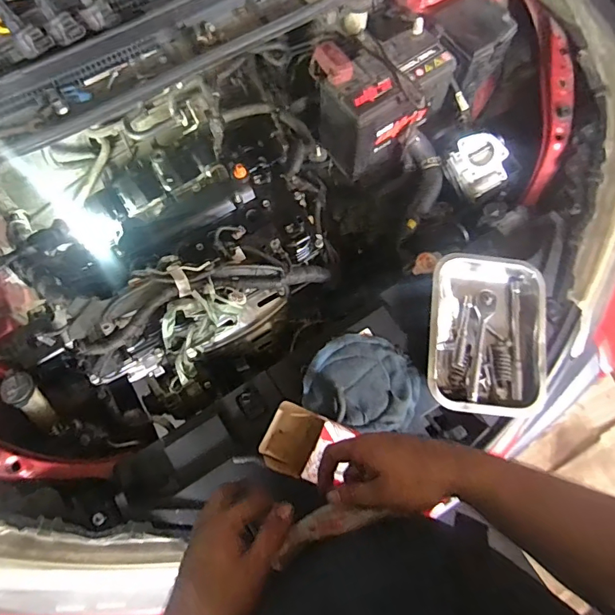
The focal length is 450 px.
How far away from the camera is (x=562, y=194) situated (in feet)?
2.774

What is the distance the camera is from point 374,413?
73.4cm

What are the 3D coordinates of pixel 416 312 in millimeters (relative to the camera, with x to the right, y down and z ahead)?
(195, 10, 815)

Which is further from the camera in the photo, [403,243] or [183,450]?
[403,243]

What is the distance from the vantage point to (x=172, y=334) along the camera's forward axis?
2.601 ft

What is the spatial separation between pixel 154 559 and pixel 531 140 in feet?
3.690

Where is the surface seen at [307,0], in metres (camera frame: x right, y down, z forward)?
(0.001, -0.539, 0.799)

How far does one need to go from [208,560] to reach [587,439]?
167.4 centimetres

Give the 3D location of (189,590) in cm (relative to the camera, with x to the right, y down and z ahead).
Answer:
(-9.3, 22.4, 36.0)

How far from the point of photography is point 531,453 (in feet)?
5.198

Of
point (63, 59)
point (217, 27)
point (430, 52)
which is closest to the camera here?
point (63, 59)

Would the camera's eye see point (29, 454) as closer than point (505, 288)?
Yes

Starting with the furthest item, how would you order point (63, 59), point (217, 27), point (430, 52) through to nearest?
point (430, 52)
point (217, 27)
point (63, 59)

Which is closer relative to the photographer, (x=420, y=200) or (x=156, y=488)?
(x=156, y=488)

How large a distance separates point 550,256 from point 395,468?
1.992 ft

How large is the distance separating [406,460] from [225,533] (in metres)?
0.166

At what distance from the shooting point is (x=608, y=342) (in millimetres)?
884

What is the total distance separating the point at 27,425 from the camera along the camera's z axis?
0.864m

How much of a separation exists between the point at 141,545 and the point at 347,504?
1.358 feet

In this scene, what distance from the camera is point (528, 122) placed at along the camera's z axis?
103.5 centimetres

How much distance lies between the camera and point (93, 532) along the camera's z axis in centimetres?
66.8

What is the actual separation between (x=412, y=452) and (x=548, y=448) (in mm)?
1484

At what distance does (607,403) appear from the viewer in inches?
64.72
